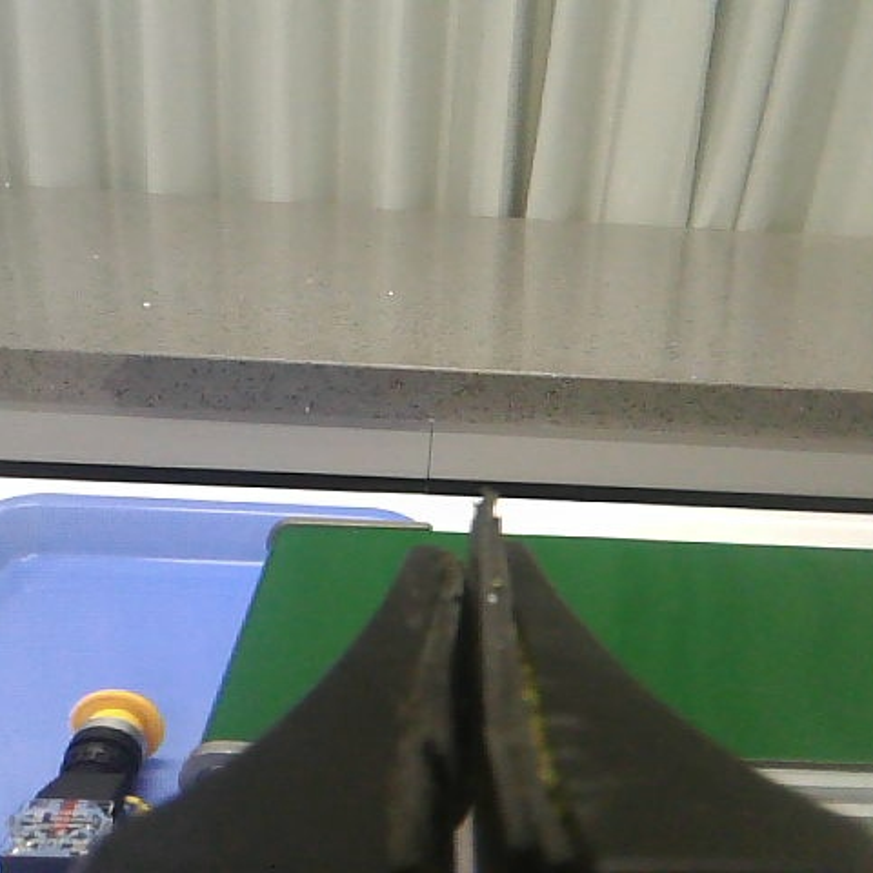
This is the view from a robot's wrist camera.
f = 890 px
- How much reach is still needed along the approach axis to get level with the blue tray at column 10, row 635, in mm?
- 284 mm
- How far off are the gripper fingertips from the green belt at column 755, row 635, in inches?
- 11.6 in
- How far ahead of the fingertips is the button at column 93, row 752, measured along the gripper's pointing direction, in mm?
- 176 mm
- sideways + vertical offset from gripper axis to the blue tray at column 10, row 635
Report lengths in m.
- Left by 0.220 m and down by 0.194 m
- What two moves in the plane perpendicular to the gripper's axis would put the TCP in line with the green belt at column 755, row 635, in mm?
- Right by 125 mm and down by 152 mm
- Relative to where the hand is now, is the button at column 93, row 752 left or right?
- Left
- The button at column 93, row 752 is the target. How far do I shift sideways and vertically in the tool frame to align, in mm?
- Left by 136 mm and down by 171 mm
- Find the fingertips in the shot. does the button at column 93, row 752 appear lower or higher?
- Lower
